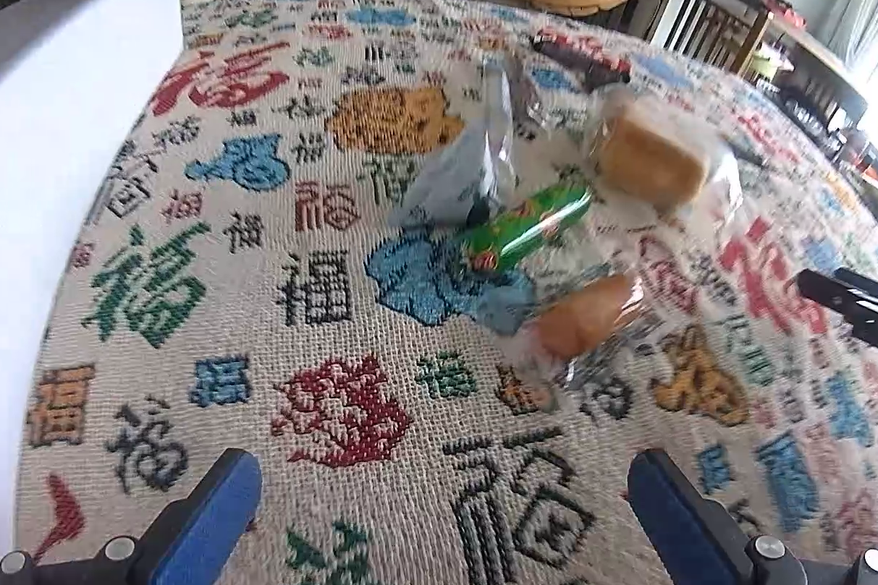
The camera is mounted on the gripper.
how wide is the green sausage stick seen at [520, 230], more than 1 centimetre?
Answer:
yep
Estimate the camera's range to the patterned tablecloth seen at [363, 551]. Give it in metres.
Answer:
Around 0.128 metres.
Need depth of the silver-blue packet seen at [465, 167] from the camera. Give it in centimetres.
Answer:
Roughly 19.2 centimetres from the viewpoint.
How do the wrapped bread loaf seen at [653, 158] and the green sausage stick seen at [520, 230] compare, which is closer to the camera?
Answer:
The green sausage stick is the nearer one.
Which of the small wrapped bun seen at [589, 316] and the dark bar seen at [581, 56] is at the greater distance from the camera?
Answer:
It would be the dark bar.
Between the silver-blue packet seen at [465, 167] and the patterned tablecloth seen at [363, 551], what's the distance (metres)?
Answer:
roughly 0.161 metres
